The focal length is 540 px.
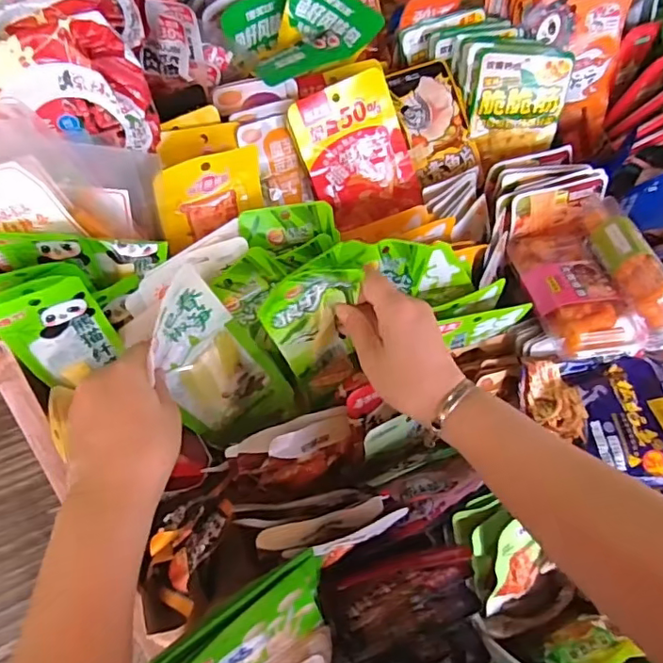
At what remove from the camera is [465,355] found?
487 mm

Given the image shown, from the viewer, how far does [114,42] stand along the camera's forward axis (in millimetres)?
341

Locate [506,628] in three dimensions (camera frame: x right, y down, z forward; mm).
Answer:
(157, 266, 487)

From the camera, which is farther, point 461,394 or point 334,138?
point 334,138

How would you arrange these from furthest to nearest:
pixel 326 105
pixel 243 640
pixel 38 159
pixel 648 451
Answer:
pixel 326 105, pixel 648 451, pixel 243 640, pixel 38 159

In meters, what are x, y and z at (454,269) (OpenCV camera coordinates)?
(0.098, -0.049, 0.433)

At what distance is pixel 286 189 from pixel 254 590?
1.133 feet

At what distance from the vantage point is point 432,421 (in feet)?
1.161

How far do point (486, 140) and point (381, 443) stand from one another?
1.104 ft

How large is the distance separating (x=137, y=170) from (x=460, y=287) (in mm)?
259

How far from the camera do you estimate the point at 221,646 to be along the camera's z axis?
1.169 ft

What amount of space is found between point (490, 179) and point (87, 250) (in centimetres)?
37.2

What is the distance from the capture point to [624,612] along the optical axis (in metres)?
0.287

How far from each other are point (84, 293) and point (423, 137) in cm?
35.7

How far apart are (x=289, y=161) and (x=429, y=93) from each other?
0.163m

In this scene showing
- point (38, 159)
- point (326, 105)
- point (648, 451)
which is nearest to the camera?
point (38, 159)

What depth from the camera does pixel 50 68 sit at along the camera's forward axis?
1.077 feet

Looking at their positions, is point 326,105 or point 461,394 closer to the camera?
point 461,394

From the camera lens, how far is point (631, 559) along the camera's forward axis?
281mm

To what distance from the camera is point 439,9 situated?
557 mm

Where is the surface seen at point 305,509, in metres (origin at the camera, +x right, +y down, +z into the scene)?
(-0.020, 0.138, 0.421)

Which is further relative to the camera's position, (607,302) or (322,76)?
(322,76)

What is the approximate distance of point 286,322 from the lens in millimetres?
368
